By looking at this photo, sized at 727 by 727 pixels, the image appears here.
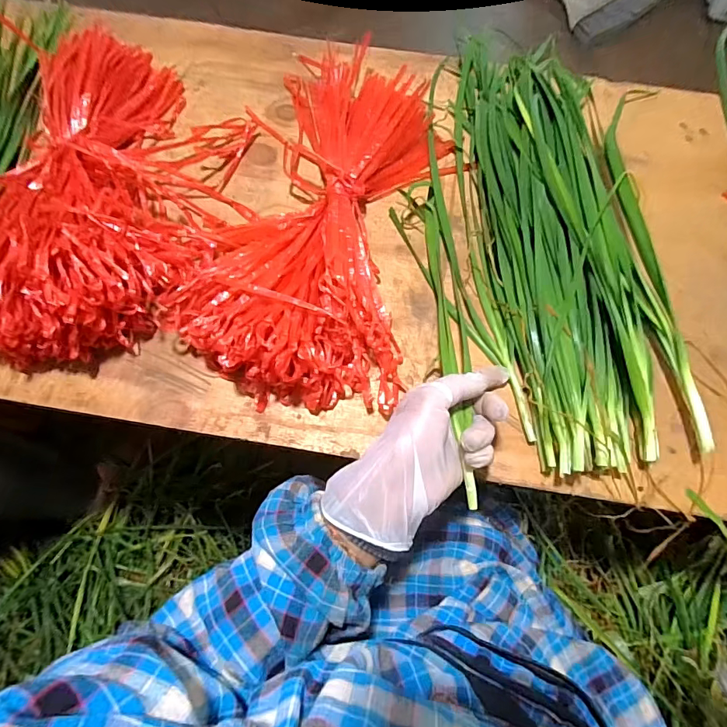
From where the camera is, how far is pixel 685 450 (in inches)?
14.48

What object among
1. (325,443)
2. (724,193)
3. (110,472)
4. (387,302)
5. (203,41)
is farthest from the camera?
(110,472)

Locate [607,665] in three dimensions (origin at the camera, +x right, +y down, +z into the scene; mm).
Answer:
(205, 253, 375)

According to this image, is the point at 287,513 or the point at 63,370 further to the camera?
the point at 63,370

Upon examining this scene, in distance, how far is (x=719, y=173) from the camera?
458mm

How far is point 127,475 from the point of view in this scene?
85.0 cm

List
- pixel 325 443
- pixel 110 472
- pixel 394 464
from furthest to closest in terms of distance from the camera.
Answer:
pixel 110 472 → pixel 325 443 → pixel 394 464

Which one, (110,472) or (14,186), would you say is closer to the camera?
(14,186)

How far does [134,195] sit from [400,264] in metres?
0.249

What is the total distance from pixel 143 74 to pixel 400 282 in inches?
13.43

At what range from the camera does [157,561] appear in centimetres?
78.2

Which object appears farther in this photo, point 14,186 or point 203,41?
point 203,41

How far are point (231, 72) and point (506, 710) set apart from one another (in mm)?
639

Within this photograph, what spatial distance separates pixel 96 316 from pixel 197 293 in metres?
0.076

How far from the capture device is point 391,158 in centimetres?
43.5

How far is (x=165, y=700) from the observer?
0.189 metres

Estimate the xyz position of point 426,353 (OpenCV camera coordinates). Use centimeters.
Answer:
(5.4, -0.9, 38.7)

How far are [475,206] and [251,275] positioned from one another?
0.748 feet

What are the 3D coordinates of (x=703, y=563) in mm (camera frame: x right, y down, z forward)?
(419, 247, 551)

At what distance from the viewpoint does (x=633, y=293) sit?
14.80 inches

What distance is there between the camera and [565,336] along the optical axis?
1.162 feet

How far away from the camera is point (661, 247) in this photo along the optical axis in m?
0.442
